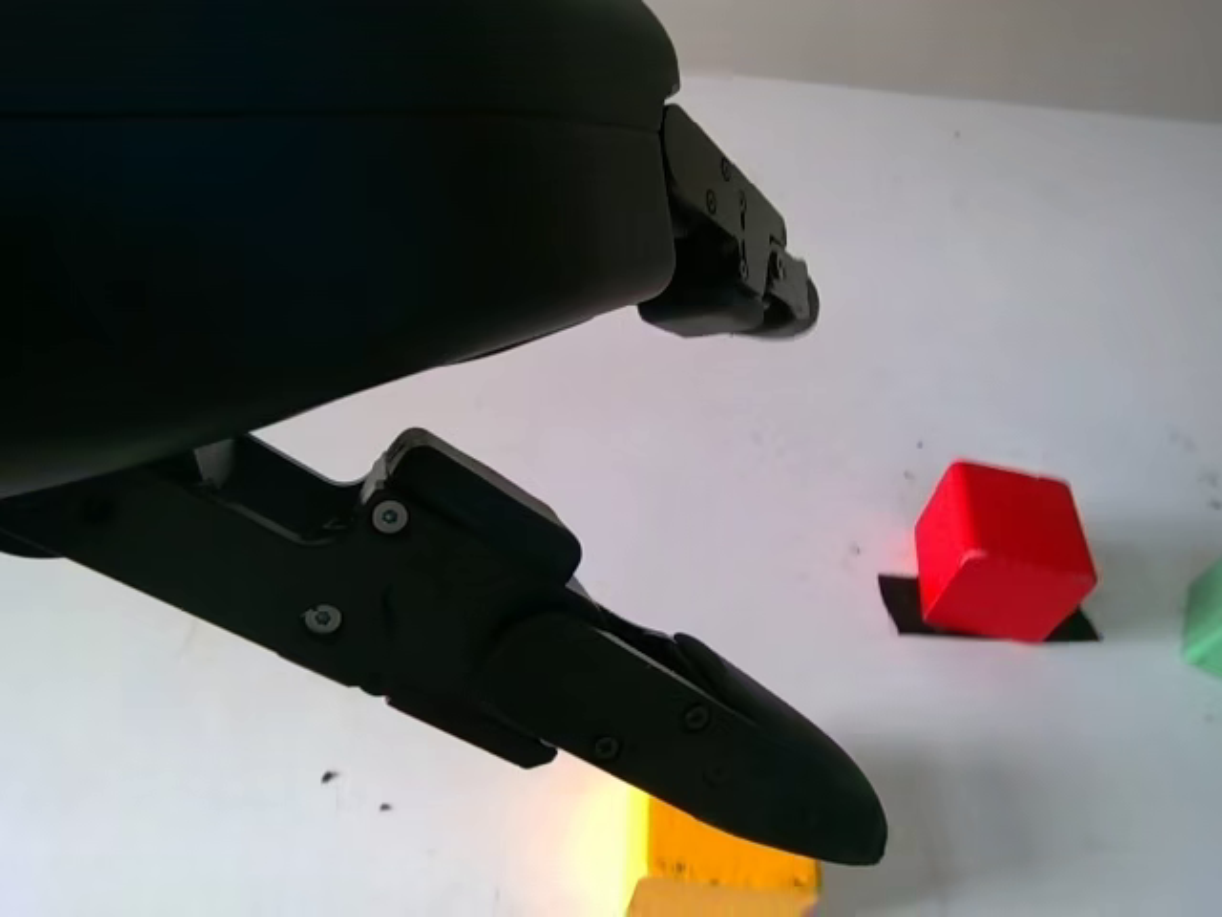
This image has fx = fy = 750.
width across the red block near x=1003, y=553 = 6.4 centimeters.
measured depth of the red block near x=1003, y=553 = 25.7 centimeters.
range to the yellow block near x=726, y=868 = 18.1 centimeters.
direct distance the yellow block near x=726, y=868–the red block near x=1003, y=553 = 14.7 centimeters.
